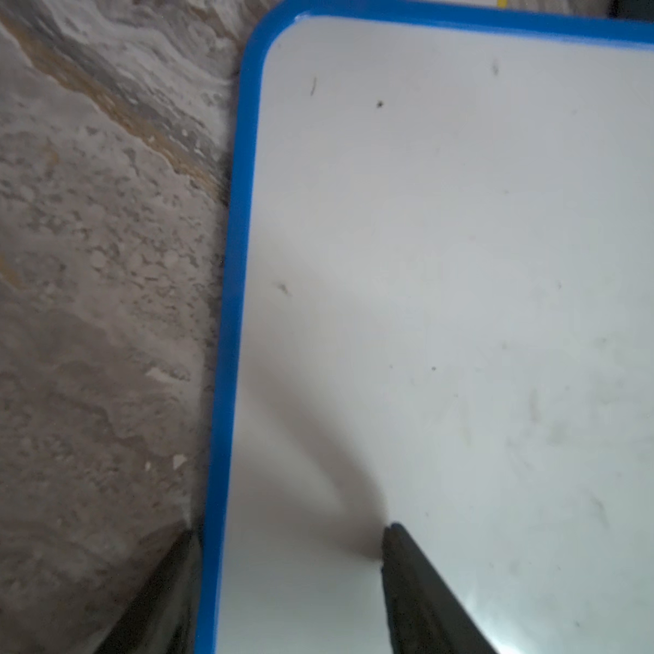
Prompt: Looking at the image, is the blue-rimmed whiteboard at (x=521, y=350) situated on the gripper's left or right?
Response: Right

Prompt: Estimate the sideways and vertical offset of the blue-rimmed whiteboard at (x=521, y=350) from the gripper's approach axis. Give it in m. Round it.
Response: Right: 0.06 m; up: 0.04 m

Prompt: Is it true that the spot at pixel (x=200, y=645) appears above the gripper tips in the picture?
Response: No

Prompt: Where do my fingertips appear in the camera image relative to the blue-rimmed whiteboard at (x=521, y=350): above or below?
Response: Below

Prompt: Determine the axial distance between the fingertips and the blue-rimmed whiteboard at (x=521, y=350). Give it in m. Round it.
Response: 0.02 m

